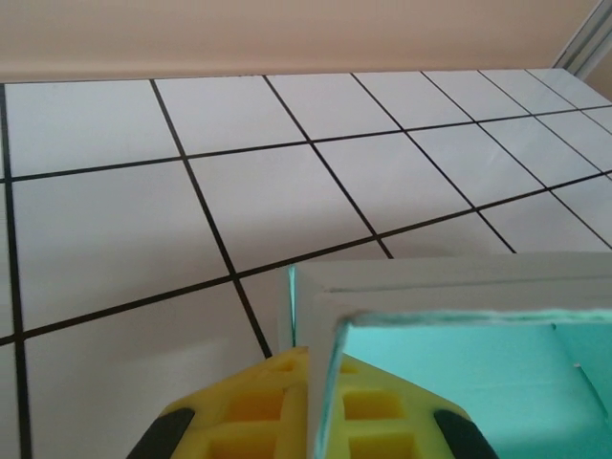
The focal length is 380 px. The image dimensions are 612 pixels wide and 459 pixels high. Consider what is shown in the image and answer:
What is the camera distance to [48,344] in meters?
0.165

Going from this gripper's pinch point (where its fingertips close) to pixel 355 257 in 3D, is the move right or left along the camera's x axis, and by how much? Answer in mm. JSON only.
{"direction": "right", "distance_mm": 31}

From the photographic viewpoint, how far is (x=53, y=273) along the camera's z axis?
0.611 feet

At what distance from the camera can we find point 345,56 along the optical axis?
1.356ft

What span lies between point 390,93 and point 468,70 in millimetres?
161

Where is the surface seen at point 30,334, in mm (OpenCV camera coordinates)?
(-122, 46, 166)

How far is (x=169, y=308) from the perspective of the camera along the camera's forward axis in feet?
0.619

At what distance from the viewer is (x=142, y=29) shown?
30.6 centimetres

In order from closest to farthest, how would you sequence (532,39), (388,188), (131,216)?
1. (131,216)
2. (388,188)
3. (532,39)

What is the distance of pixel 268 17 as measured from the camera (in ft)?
1.131

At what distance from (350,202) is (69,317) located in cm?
18.2

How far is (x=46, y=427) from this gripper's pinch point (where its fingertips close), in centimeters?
12.3

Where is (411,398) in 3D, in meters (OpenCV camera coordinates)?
(0.019, 0.030, 0.068)

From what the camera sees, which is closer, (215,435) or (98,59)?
(215,435)

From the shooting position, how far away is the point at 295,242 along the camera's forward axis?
23.4 cm

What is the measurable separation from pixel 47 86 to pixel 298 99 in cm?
19.3

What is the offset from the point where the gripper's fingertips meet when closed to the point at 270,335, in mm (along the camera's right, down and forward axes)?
(-19, 18, 98)

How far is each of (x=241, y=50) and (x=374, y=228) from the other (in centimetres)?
22.3

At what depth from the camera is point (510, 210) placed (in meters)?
0.307

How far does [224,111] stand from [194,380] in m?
0.210

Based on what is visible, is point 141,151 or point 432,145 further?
point 432,145

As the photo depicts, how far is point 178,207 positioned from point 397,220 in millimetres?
148

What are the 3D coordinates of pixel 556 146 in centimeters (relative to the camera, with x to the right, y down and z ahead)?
(26.9, -9.1, 40.0)

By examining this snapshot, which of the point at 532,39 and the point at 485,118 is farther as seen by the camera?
the point at 532,39

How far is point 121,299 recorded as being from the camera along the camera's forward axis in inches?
7.32

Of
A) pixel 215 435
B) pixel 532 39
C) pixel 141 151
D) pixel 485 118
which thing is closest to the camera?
pixel 215 435

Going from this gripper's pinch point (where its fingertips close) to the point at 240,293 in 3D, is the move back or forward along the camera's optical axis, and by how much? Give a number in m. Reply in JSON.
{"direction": "forward", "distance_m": 0.110}
